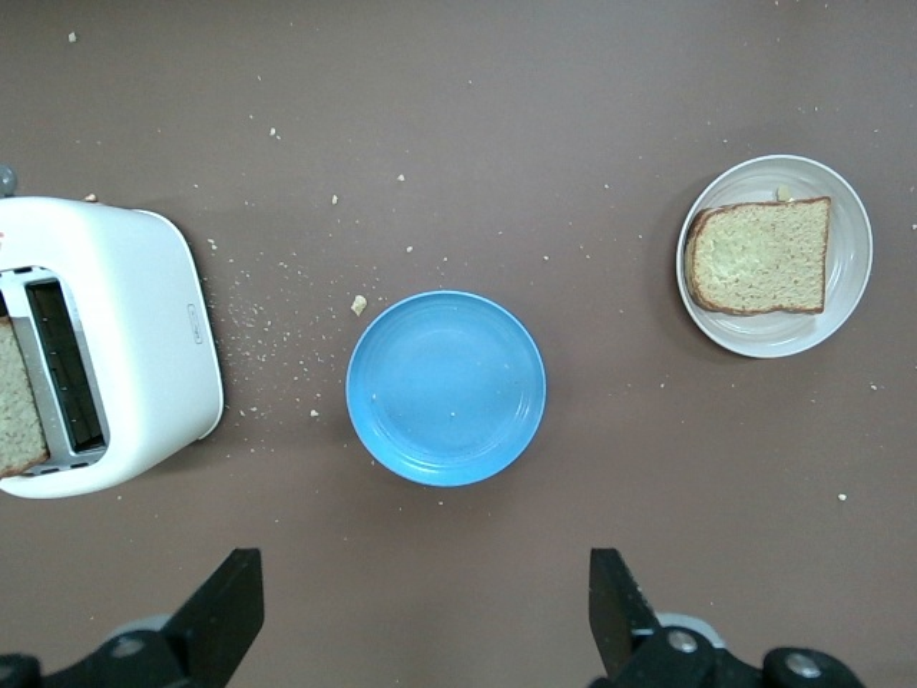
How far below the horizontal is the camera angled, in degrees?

83

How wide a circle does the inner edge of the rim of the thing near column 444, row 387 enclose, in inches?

7.3

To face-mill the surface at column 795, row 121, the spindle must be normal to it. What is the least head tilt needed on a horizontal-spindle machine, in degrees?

90

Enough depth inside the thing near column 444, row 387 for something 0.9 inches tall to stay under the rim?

No

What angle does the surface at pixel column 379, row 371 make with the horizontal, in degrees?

14

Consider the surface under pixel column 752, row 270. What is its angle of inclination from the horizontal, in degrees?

1

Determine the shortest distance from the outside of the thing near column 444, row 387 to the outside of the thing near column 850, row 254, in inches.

6.1

